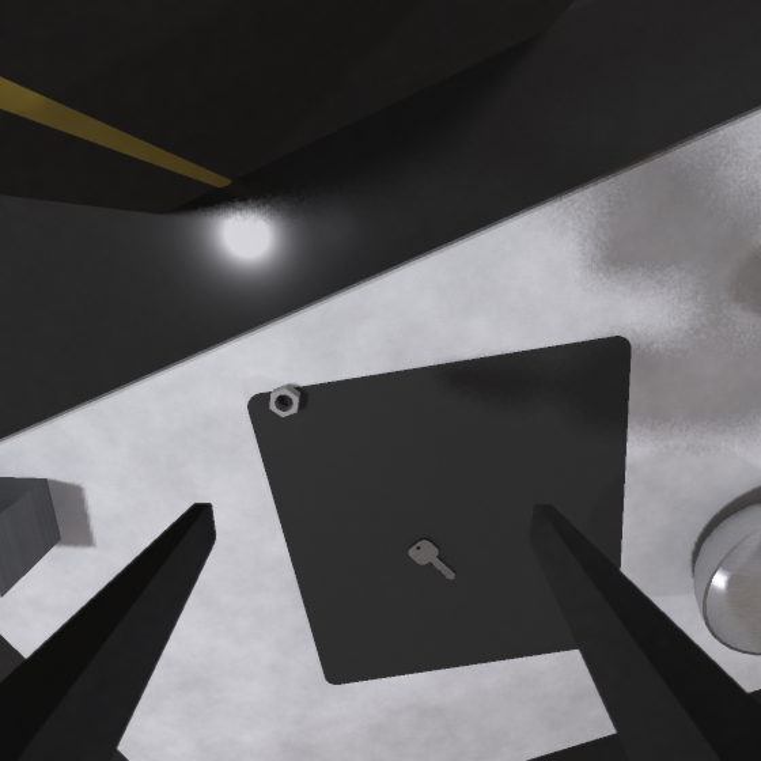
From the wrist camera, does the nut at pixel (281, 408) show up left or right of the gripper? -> Left.
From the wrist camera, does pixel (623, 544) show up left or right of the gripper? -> Right.
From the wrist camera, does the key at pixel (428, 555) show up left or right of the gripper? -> Right.
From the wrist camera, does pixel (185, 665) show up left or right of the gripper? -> Left.
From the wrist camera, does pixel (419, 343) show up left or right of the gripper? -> Right.
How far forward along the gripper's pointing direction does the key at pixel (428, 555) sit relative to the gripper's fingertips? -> 17.4cm.
